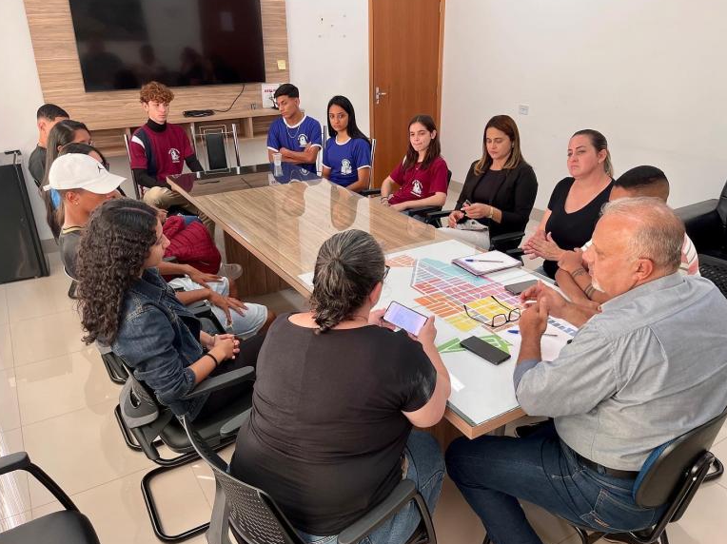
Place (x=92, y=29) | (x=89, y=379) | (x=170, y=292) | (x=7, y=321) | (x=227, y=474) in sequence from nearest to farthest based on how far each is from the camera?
(x=227, y=474) < (x=170, y=292) < (x=89, y=379) < (x=7, y=321) < (x=92, y=29)

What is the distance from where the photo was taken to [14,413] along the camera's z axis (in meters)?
2.60

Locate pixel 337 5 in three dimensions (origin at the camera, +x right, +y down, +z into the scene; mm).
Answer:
(-267, -2743, 5341)

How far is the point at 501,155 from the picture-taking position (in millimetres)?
3144

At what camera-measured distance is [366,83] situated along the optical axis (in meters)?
5.82

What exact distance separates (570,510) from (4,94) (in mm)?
4776

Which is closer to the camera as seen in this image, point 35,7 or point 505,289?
point 505,289

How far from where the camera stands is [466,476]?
66.1 inches

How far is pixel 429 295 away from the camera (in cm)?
201

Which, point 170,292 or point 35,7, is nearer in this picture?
point 170,292

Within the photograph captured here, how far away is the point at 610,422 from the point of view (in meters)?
1.31

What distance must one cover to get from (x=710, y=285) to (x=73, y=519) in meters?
1.82

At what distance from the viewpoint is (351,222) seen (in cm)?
293

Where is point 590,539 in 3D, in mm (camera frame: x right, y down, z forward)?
(719, 848, 1638)

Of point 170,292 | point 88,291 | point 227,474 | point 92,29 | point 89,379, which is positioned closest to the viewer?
point 227,474

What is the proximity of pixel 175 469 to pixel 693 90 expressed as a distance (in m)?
4.20

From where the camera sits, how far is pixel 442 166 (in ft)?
11.8

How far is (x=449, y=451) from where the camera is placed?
5.75 ft

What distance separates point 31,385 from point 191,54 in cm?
324

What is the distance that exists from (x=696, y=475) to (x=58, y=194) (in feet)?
8.80

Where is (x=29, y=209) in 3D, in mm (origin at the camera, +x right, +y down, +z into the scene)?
(-2521, -472, 3958)

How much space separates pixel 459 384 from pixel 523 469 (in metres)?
0.34

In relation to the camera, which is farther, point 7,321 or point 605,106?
point 605,106
